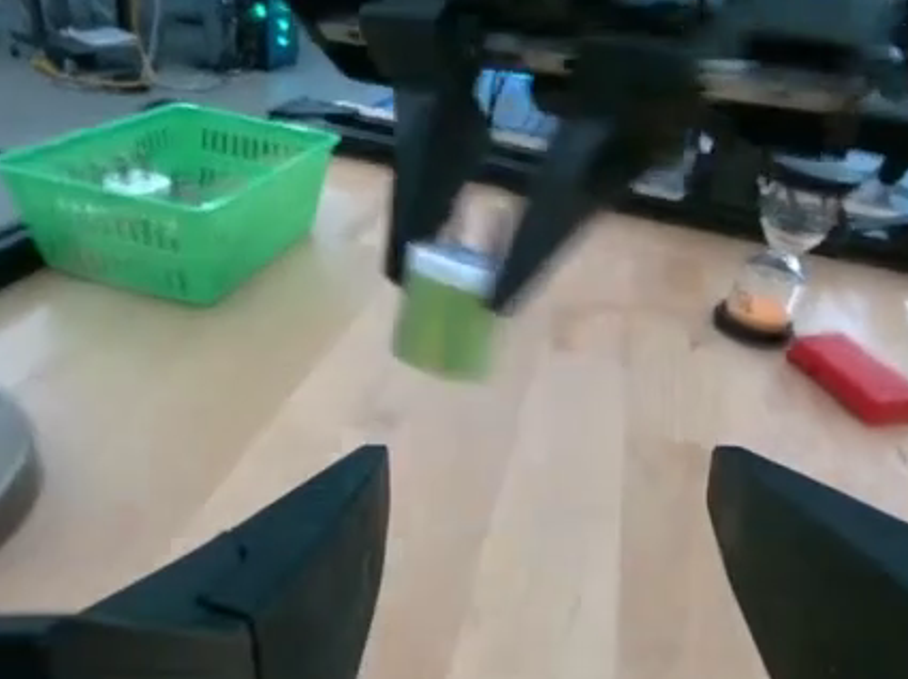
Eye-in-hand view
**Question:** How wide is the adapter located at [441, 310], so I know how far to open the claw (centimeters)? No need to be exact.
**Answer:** Approx. 3cm

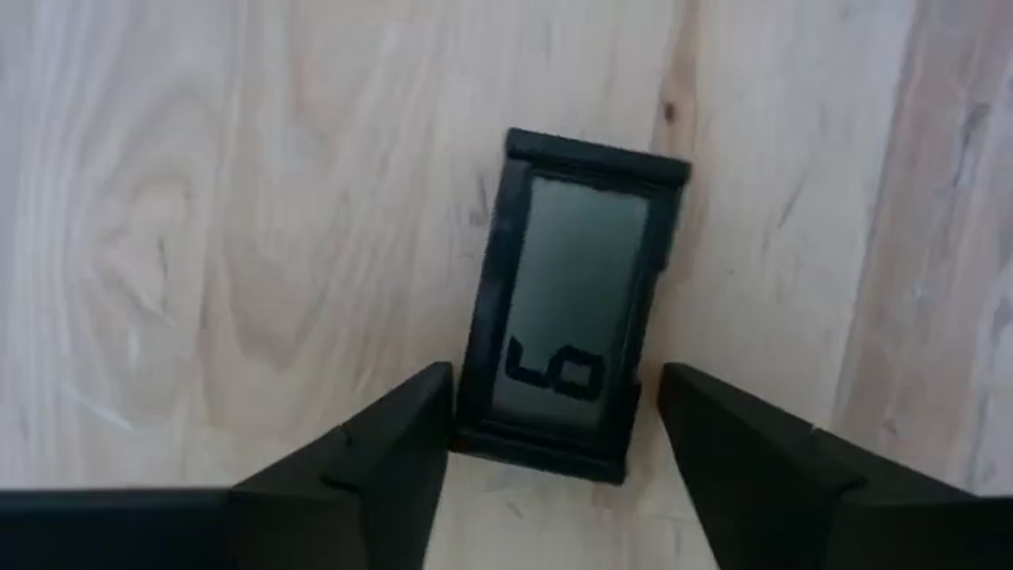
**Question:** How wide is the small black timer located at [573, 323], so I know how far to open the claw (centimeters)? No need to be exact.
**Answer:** Approx. 3cm

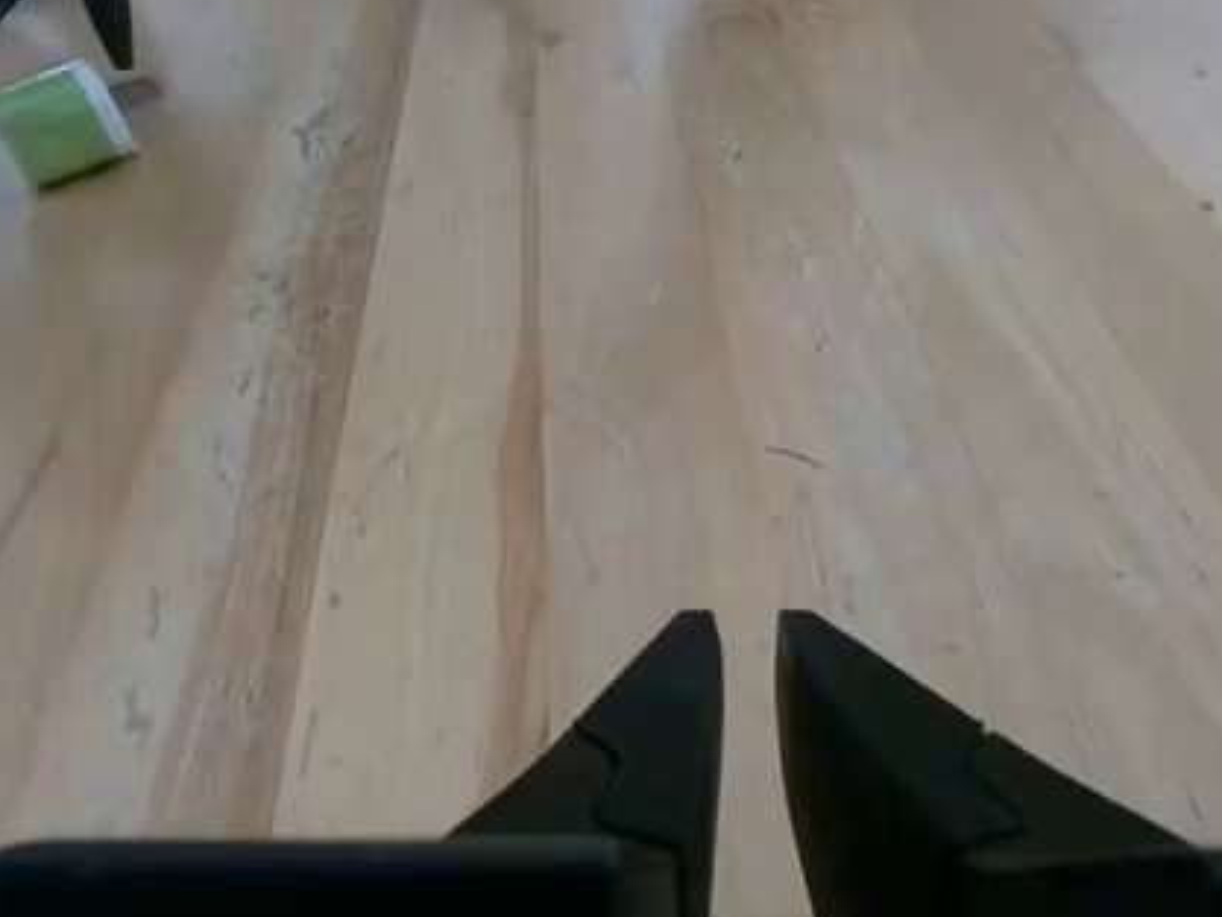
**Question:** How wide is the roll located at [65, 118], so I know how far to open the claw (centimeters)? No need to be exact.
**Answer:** Approx. 4cm

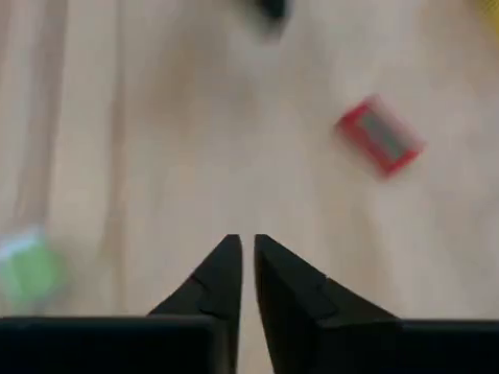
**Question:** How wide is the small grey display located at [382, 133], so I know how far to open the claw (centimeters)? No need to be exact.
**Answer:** Approx. 6cm

